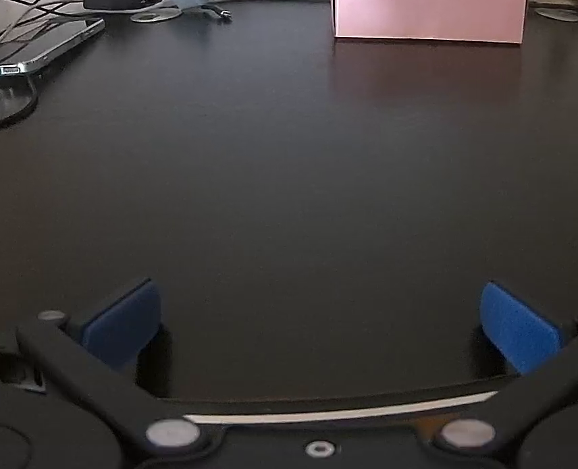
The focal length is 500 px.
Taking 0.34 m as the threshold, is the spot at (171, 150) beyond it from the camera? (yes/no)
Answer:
No.
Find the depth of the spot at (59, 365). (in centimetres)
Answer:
About 7.8 cm.
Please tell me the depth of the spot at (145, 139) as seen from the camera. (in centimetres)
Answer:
Roughly 26.2 cm.
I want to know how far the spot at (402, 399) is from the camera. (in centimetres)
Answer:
Its depth is about 13.3 cm.
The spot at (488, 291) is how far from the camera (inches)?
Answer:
Depth: 5.4 in.
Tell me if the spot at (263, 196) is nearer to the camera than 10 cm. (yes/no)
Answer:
No.
